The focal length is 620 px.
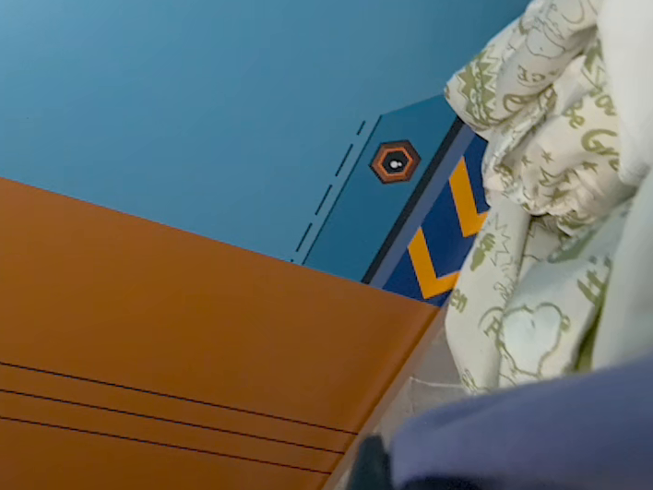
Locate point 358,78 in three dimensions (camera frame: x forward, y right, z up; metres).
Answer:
(0.508, 0.027, 0.132)

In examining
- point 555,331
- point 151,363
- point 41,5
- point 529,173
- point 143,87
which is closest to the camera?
point 555,331

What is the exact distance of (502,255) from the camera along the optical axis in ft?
1.314

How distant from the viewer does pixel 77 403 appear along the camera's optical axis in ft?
2.357

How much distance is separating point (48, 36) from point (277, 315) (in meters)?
0.328

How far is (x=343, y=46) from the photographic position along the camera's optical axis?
1.608 ft

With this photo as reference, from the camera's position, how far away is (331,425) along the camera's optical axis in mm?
784

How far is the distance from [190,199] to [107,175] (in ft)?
0.230

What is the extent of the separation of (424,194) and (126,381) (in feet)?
1.176

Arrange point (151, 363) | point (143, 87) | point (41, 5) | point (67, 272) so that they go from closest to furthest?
point (41, 5) → point (143, 87) → point (67, 272) → point (151, 363)

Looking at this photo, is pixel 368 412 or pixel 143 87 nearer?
pixel 143 87

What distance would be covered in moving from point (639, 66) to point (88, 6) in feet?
1.321

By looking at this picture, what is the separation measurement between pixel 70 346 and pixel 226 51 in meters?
0.335

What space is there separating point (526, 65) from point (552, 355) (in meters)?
0.171

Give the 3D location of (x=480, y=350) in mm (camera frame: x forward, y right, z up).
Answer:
(397, 97, -58)

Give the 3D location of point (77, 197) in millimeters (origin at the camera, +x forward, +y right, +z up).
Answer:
(563, -209, 43)

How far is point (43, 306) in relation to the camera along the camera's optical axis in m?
0.634

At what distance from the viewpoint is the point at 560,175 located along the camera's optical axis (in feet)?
0.991

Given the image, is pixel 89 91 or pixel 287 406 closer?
pixel 89 91

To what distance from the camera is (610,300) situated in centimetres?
19.8

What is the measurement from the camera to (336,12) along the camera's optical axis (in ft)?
1.547

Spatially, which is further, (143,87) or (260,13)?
(143,87)

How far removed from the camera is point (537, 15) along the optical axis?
32.4cm
